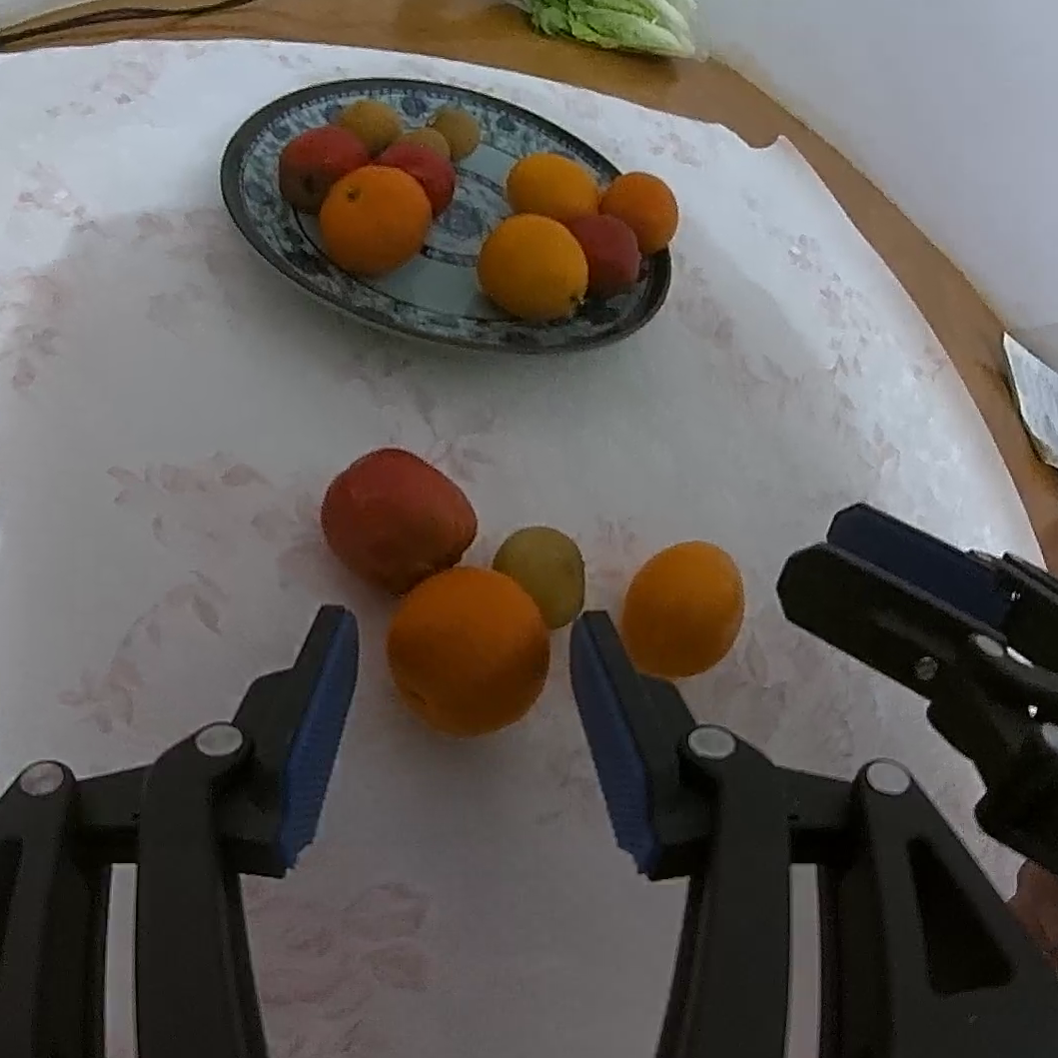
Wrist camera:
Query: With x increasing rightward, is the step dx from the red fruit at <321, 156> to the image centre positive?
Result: Yes.
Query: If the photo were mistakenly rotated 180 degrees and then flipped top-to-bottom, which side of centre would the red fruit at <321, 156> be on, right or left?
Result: Right.
